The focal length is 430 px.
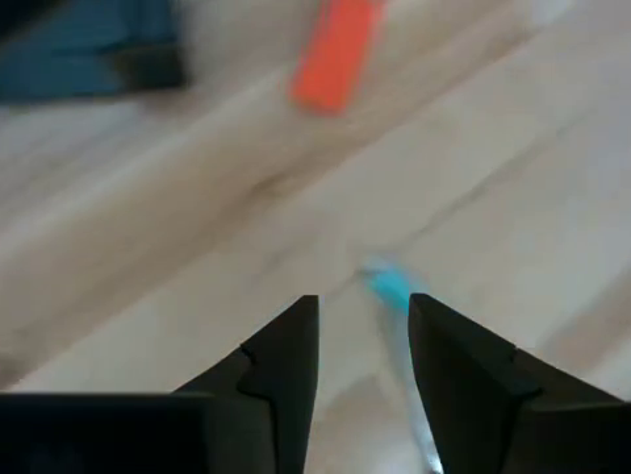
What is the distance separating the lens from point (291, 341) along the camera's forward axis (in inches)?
3.04

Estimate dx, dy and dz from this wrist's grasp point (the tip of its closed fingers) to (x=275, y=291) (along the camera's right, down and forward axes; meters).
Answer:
(-0.029, 0.002, 0.065)

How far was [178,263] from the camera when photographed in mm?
162

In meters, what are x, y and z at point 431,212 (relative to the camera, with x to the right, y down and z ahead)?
(0.051, -0.011, 0.187)

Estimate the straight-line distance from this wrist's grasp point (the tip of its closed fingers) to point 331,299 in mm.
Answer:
73

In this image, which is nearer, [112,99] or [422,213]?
[112,99]

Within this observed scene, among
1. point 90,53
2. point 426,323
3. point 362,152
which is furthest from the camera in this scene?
point 362,152

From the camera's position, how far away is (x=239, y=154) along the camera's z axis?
161 mm

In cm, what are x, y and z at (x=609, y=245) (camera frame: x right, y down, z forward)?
(15.5, 0.5, 21.8)

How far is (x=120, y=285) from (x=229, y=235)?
43 mm

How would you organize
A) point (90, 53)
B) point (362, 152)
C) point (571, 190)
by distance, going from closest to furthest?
1. point (90, 53)
2. point (362, 152)
3. point (571, 190)

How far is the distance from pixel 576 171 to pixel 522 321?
0.259 ft

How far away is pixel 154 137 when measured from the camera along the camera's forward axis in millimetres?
152

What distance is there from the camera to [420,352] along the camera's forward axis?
0.309 feet

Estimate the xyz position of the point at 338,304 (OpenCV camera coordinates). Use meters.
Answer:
(0.010, 0.029, 0.183)

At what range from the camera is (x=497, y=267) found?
202 mm

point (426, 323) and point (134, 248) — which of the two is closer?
point (426, 323)

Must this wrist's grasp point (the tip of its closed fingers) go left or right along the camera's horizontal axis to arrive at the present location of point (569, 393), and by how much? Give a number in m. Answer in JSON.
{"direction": "right", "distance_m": 0.022}

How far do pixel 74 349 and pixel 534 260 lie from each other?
8.08 inches

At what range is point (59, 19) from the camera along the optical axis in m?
0.137

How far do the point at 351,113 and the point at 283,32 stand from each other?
0.039m

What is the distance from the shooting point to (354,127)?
17.1cm

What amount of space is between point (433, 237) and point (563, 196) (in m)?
0.074

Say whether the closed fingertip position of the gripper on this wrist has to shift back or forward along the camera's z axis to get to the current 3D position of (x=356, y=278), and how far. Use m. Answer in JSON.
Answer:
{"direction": "forward", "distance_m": 0.074}

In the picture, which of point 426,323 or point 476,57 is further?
point 476,57

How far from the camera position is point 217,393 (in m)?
0.060

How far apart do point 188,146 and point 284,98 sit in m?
0.040
